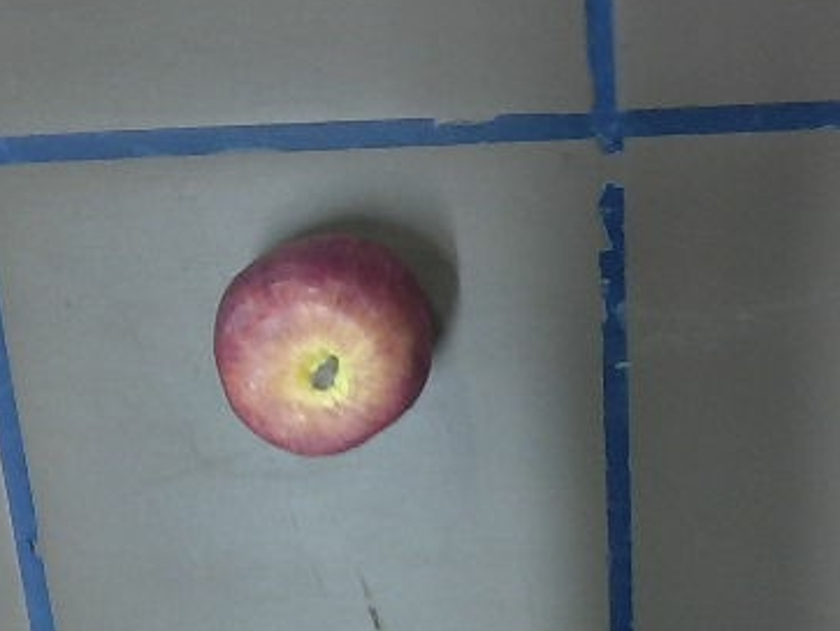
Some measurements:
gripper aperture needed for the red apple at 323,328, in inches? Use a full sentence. In reality, the red apple at 323,328 is 3 in wide.
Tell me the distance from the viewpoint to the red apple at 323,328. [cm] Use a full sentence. Relative to the camera, the red apple at 323,328 sits at a depth of 35 cm.
